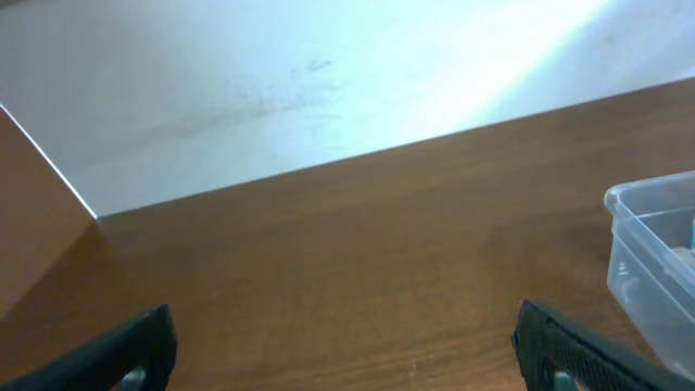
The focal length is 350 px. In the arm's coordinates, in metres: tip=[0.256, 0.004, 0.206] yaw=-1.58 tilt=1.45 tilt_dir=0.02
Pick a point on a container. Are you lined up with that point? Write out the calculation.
Container: pixel (649, 204)
Spot straight below the gripper: below the image
Offset right in the image ≈ 0.214 m
Offset up in the image ≈ 0.169 m
Image right, in the arm's axes = (cos(yaw), sin(yaw)) = (cos(-1.58), sin(-1.58)) = (-0.009, -1.000)
Image up, in the arm's axes = (-sin(yaw), cos(yaw)) = (1.000, -0.009)
Move = offset right × image right + offset up × image up = 0.214 × (-0.009, -1.000) + 0.169 × (1.000, -0.009) = (0.167, -0.216) m
New position = tip + move = (0.256, 0.004) + (0.167, -0.216) = (0.423, -0.212) m
Length of the move = √(0.167² + (-0.216)²) = 0.273 m
Lined up (within 0.02 m)? 0.273 ≥ 0.02, so no
